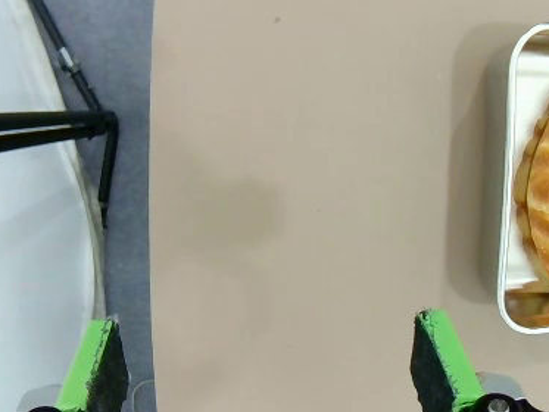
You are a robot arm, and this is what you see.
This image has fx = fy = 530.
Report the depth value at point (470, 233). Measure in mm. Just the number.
342
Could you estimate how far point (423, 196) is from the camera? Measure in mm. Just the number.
336
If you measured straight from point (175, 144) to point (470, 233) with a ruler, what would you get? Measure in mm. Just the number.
202
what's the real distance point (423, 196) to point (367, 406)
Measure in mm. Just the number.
158
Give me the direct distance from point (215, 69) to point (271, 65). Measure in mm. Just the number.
35
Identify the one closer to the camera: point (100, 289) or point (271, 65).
point (271, 65)
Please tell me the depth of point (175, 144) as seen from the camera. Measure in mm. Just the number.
329
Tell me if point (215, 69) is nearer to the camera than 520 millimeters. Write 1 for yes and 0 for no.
1
